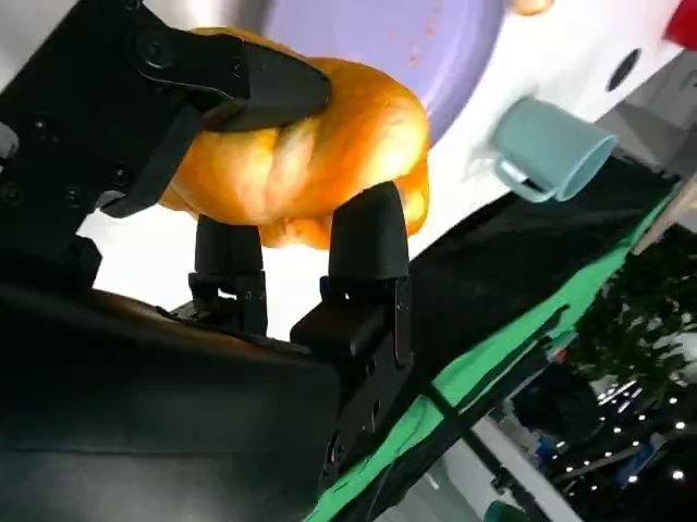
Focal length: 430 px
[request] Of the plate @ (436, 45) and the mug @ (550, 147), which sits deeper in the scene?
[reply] The mug
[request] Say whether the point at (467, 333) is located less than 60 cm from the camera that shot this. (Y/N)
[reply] N
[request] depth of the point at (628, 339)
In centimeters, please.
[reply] 304.9 cm
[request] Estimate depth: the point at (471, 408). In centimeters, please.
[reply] 107.3 cm
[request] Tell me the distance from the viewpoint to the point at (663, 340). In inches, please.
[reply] 117.0 in
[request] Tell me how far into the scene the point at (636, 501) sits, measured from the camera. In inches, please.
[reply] 174.8 in
